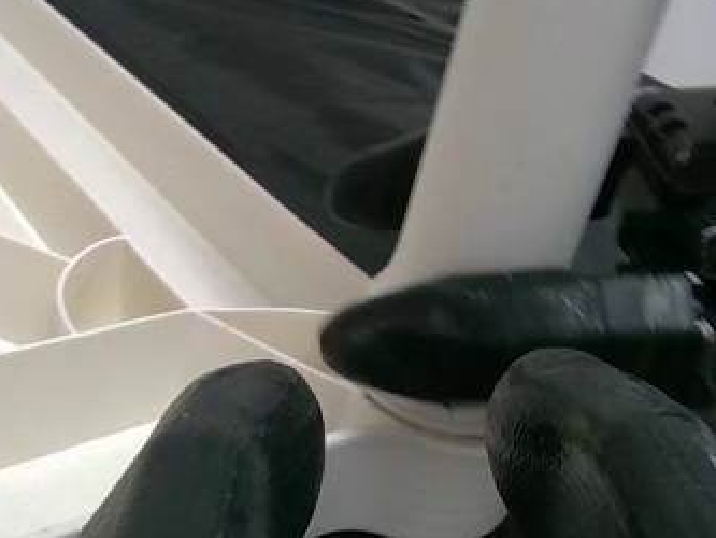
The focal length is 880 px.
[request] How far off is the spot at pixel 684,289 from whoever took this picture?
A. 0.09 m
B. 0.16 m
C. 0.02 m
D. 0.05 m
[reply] B. 0.16 m
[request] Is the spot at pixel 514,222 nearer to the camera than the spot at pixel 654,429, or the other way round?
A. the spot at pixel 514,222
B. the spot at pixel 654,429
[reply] B. the spot at pixel 654,429
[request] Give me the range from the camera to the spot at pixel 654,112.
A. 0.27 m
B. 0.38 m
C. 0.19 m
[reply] C. 0.19 m
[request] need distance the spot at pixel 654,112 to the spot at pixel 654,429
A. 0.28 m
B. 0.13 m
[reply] B. 0.13 m
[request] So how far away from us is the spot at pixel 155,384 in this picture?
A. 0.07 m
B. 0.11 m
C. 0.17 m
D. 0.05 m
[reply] C. 0.17 m
